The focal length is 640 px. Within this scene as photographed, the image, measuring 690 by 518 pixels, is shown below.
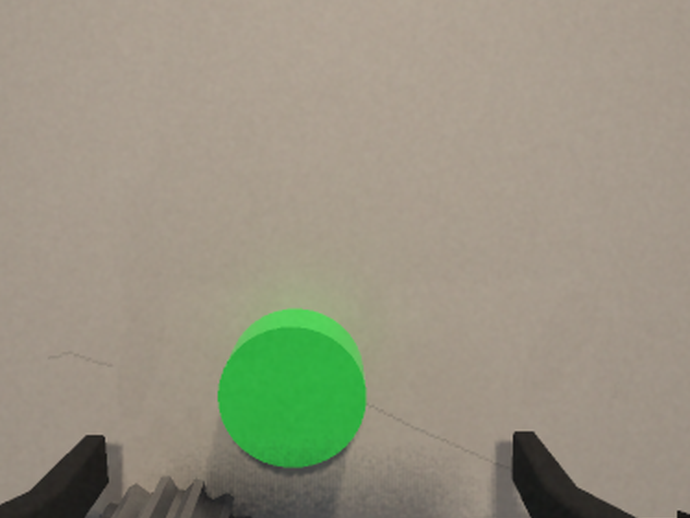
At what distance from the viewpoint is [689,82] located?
0.153 meters

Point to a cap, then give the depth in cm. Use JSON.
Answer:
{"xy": [294, 389], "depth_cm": 15.0}

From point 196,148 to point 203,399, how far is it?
0.214ft

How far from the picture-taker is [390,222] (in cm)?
15.9

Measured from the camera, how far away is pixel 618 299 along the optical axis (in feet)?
0.537

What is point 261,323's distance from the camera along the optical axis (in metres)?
0.157

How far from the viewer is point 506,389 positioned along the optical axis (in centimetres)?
16.8

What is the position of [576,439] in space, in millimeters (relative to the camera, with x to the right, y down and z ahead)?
(61, 48, 171)

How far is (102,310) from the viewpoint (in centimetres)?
16.2

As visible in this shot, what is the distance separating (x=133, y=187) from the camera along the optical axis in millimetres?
156

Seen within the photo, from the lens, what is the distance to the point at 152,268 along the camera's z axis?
0.160 metres

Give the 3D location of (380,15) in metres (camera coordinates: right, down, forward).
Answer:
(0.008, -0.058, 0.149)
